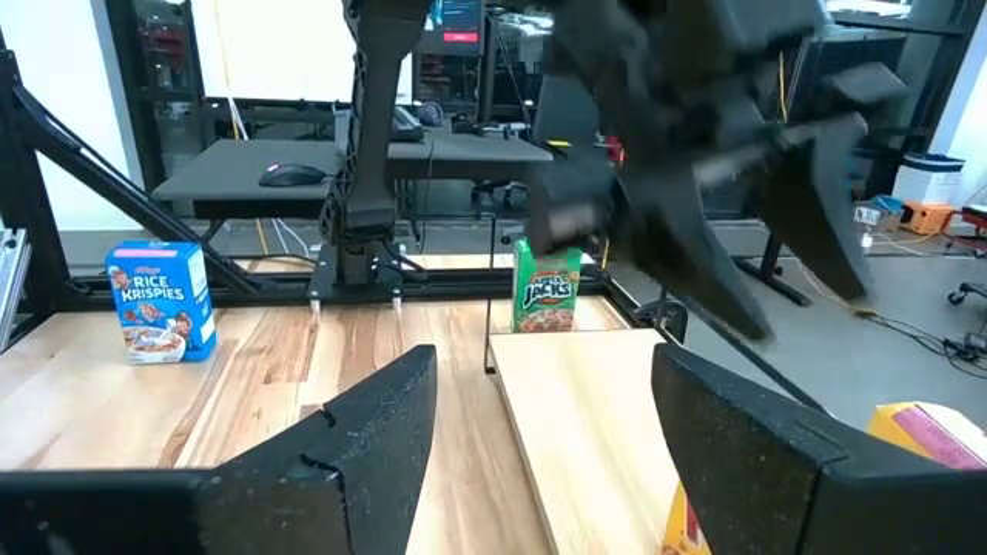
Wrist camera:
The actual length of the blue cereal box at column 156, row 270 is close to 13.0 cm.
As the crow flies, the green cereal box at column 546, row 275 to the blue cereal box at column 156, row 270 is 41.1 cm.
